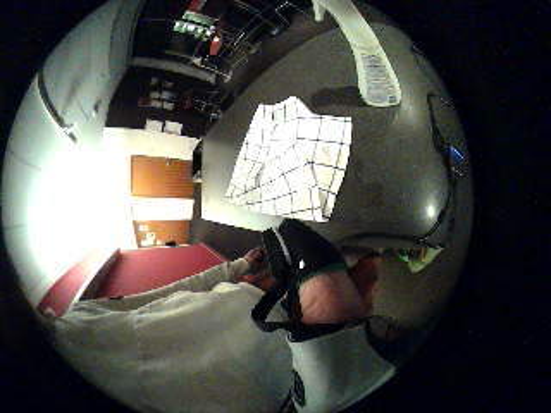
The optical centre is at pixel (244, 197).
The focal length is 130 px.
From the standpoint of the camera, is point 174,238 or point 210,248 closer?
point 210,248

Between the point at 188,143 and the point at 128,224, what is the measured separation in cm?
314.1

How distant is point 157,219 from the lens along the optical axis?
372.4cm

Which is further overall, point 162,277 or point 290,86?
point 162,277

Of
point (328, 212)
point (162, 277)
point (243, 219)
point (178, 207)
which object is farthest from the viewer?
point (178, 207)

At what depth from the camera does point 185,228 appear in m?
4.319

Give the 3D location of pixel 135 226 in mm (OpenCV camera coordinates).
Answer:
(-3393, 897, 3347)

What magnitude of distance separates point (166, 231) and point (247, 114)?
15.006 ft

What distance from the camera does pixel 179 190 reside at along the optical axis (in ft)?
12.903

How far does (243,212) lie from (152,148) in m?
3.994

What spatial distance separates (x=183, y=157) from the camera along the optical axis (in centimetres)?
374.2

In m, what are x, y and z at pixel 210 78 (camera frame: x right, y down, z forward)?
(-1.131, -4.045, 3.440)

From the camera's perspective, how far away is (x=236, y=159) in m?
0.576

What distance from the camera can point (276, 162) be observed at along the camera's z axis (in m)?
0.377

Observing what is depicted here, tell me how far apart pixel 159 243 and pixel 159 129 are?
3618 mm

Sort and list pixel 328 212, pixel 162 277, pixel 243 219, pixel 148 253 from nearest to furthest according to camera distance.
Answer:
pixel 328 212, pixel 243 219, pixel 162 277, pixel 148 253

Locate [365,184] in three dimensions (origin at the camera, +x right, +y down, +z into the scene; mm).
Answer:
(235, -24, 200)

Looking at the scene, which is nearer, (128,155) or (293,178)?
(293,178)

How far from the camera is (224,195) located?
66.4 centimetres

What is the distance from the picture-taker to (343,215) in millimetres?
237

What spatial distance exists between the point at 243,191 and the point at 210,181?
400 millimetres

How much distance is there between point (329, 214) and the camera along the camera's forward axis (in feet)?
0.844

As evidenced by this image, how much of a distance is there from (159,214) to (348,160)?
4.576m
